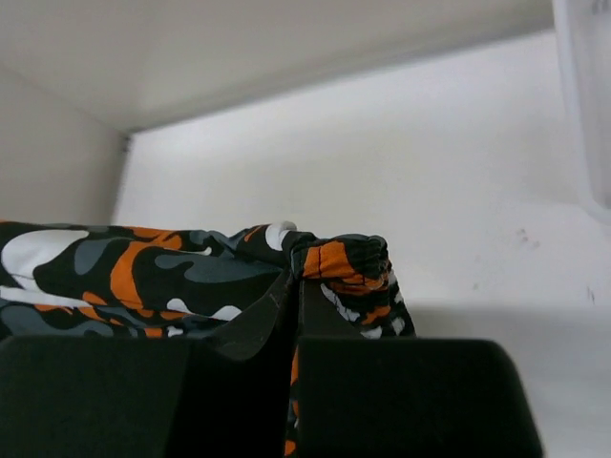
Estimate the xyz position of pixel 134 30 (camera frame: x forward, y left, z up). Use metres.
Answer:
(0.597, 0.290, 0.317)

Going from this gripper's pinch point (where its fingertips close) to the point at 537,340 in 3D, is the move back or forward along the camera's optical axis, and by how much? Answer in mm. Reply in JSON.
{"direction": "forward", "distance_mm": 274}

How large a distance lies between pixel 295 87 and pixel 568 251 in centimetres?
52.0

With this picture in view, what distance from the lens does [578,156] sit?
14.05 inches

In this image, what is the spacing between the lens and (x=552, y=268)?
0.437 m

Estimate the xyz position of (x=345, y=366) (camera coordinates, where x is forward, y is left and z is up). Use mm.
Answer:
(33, -3, -12)

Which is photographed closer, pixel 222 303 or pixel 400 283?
pixel 222 303

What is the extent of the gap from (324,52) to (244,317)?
620 millimetres

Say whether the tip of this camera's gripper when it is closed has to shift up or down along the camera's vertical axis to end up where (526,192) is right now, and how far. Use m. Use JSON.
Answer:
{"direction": "up", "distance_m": 0.063}

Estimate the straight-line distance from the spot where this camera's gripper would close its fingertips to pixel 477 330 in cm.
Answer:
38.3

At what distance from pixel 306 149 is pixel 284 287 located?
559mm

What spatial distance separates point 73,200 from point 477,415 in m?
0.971

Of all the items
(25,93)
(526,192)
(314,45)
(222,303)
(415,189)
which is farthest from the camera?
(25,93)

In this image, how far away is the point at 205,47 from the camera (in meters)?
0.627

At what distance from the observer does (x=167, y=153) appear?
0.831 metres

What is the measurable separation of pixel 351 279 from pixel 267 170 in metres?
0.568

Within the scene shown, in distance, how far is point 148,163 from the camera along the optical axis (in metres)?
0.853

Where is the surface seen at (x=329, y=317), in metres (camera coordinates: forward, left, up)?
(0.093, -0.004, -0.022)

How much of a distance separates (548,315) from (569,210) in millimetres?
129

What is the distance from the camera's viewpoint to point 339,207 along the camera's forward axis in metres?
0.591

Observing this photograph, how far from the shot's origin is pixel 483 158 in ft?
1.675

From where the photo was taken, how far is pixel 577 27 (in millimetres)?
436

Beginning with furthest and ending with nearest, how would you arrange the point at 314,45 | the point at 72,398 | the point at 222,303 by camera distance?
the point at 314,45 → the point at 222,303 → the point at 72,398

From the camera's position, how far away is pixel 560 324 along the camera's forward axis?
41.7cm

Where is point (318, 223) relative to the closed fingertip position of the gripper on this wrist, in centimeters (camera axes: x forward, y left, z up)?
(45.1, -1.3, 2.3)

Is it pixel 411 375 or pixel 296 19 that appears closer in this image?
pixel 411 375

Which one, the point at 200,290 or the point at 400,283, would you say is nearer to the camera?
the point at 200,290
